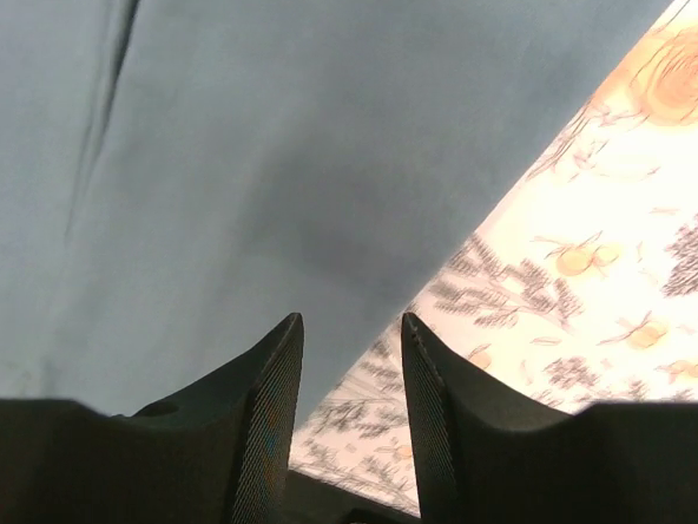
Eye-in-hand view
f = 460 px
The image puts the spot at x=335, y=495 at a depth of 10 inches.
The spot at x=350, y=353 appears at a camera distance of 8 inches.
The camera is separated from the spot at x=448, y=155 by 6 inches.
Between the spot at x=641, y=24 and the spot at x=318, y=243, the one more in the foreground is the spot at x=641, y=24.
